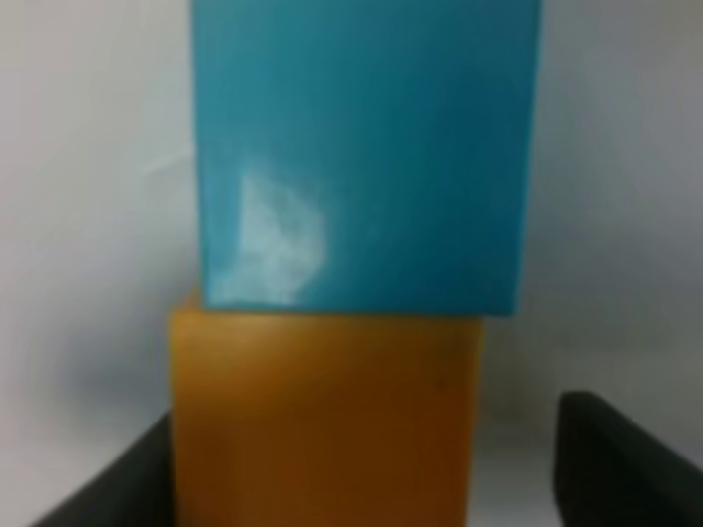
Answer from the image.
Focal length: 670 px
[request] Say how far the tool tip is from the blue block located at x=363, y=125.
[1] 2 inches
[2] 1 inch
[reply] [1] 2 inches
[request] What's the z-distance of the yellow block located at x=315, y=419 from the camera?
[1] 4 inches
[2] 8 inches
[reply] [1] 4 inches
